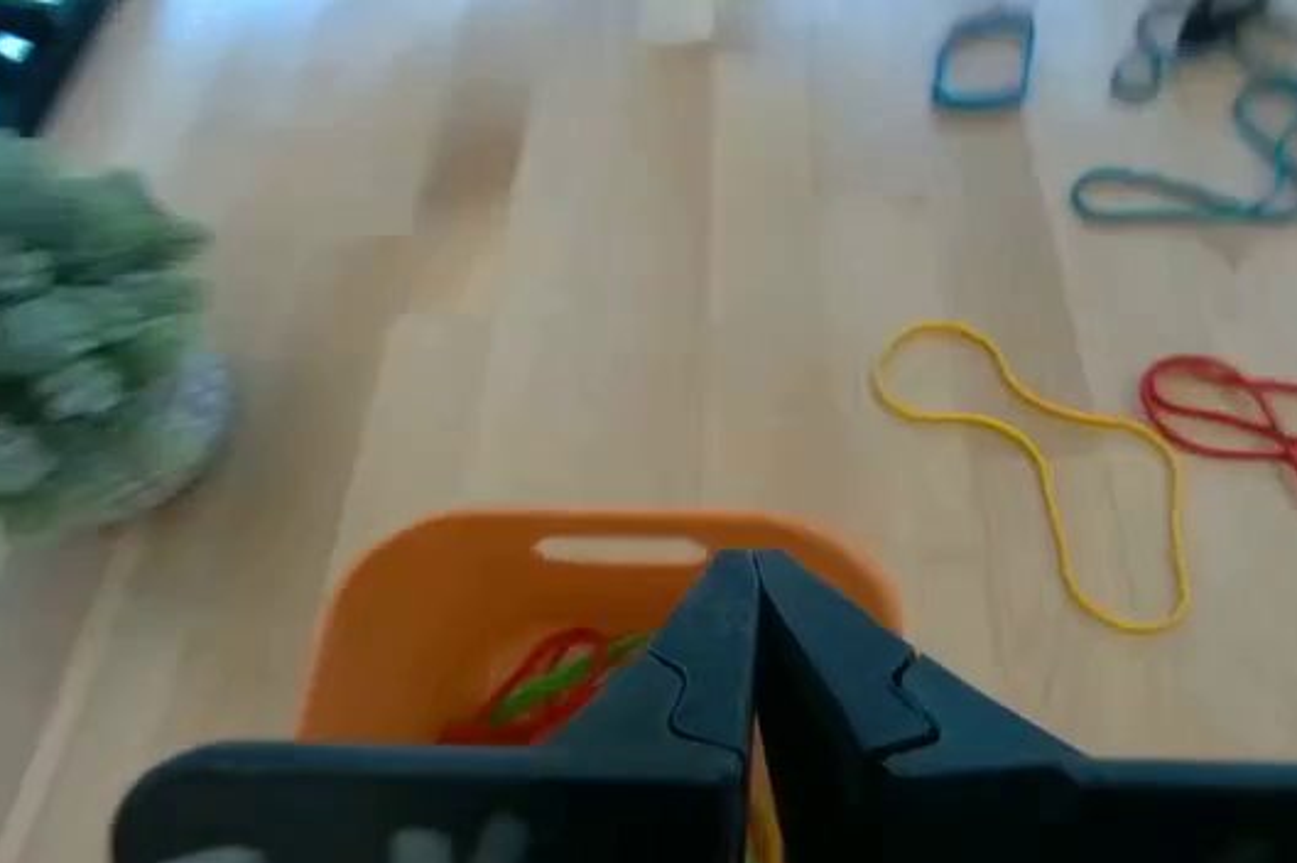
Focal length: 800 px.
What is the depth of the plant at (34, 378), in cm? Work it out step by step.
True size ~ 11.8 cm
Edge pixels: (34, 145), (34, 530)
Apparent size = 530 - 145 = 385 px
Distance from the camera = focal length * true size / apparent size = 800 * 11.8 / 385 = 24.5 cm
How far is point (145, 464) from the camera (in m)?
0.257
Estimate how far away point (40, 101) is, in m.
0.458
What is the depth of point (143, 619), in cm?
29.6
